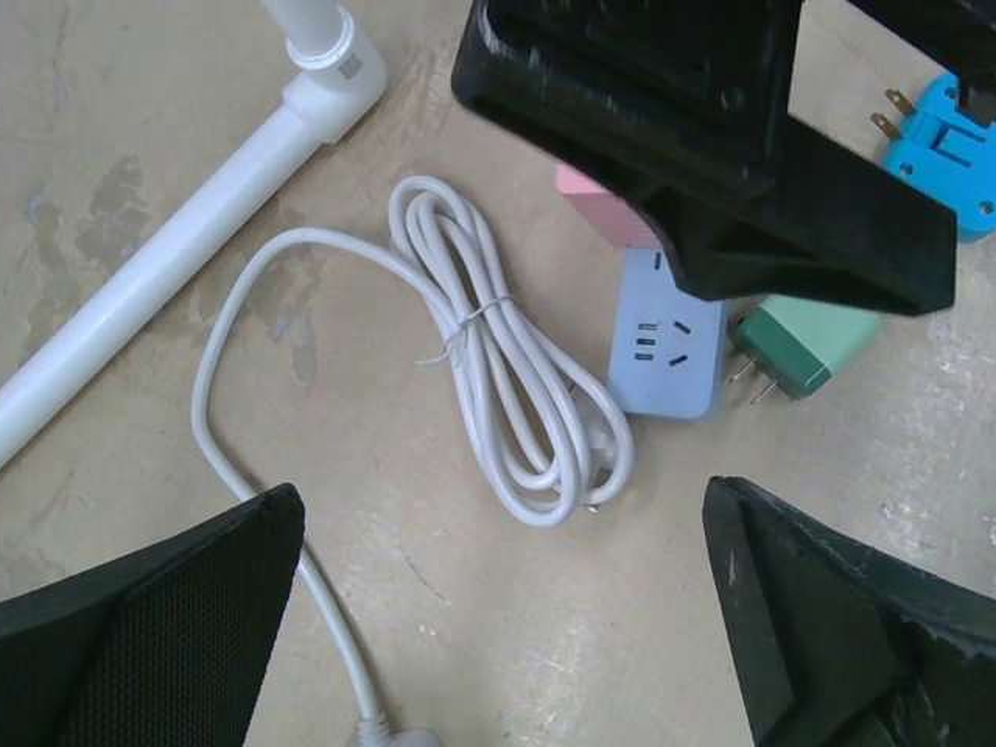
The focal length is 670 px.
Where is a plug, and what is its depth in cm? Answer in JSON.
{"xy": [668, 333], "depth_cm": 27.9}
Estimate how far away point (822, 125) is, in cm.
31.1
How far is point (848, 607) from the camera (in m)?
0.083
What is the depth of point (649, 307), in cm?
28.3
